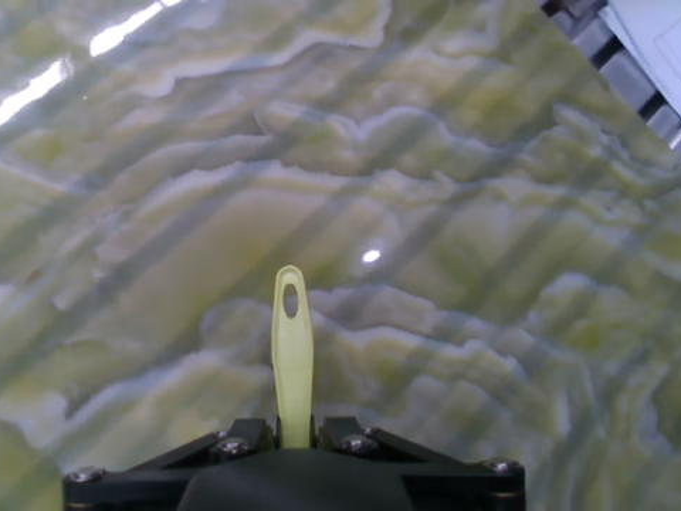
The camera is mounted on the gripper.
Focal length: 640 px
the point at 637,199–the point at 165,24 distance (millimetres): 261
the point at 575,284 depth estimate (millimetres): 332
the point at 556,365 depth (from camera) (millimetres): 320
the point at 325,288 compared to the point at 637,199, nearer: point at 325,288
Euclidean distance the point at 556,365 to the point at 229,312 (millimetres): 162
